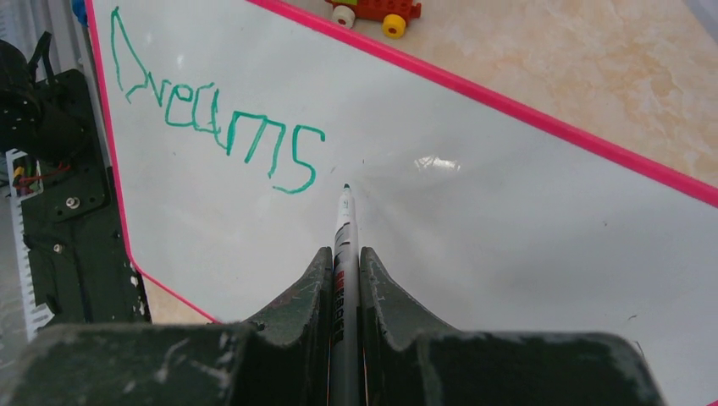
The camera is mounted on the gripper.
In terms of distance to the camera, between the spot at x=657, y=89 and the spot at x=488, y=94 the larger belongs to the spot at x=657, y=89.
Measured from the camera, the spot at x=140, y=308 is 39.4 centimetres away.
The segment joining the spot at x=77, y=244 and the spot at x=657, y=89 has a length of 68.0 centimetres.
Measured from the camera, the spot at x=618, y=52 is 42.2 centimetres away.
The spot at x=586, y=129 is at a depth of 40.1 centimetres.
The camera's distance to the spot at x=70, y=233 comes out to 41.8 centimetres.
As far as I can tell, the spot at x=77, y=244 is 41.4 centimetres from the camera.
